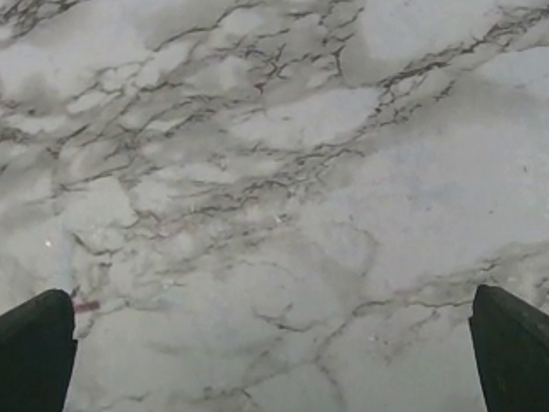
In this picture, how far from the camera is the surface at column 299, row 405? Roughly 32.7 centimetres.
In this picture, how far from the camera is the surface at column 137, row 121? Roughly 36.3 centimetres.
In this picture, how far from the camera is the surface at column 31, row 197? Roughly 38.0 centimetres.
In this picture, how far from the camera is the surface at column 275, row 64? Roughly 34.0 centimetres.
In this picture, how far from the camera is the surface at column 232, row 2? Roughly 35.0 centimetres.
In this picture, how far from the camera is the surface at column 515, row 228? Roughly 30.1 centimetres.
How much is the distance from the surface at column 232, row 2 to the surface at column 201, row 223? Roughly 11.4 centimetres.
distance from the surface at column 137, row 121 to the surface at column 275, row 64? About 8.1 centimetres apart.
